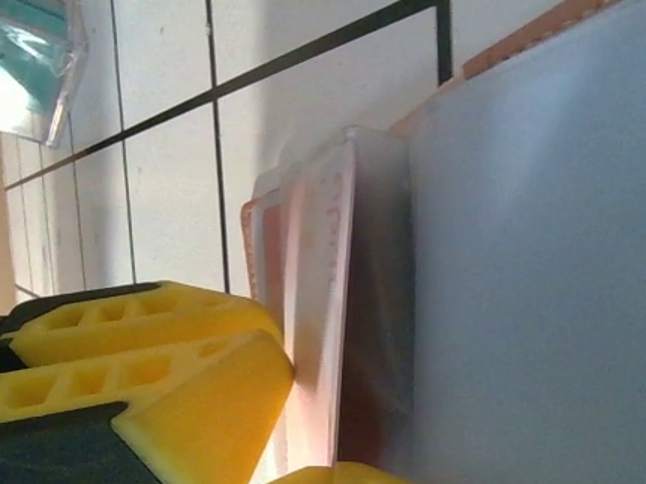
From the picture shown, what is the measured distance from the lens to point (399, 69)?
4.86 inches

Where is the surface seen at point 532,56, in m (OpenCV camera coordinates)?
(0.033, -0.029, 0.094)

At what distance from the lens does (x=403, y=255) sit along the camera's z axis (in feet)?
0.372

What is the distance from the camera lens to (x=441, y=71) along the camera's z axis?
0.114m

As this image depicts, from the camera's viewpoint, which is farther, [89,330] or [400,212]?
[89,330]

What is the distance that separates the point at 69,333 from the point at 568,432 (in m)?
0.110

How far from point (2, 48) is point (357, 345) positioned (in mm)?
291

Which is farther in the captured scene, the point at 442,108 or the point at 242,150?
the point at 242,150

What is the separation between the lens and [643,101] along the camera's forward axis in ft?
0.257

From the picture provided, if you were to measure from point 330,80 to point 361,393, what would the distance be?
7.4 cm

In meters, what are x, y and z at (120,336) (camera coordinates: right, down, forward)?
(-0.048, 0.022, 0.138)

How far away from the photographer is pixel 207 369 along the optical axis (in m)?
0.115

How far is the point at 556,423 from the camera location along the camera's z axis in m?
0.088

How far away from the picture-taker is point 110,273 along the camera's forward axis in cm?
31.1

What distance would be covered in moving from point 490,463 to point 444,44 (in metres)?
0.077

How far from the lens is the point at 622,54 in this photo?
0.268 ft

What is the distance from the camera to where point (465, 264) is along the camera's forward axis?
102 mm

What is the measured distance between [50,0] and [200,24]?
6.29 inches

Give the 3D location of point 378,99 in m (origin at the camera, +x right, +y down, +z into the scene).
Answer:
(0.012, -0.030, 0.129)

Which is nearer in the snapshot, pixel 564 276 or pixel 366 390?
pixel 564 276

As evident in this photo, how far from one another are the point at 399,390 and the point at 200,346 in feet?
0.140

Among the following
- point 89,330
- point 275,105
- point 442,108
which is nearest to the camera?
point 442,108

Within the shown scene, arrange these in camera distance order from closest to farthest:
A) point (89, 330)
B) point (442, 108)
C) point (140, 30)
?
point (442, 108), point (89, 330), point (140, 30)
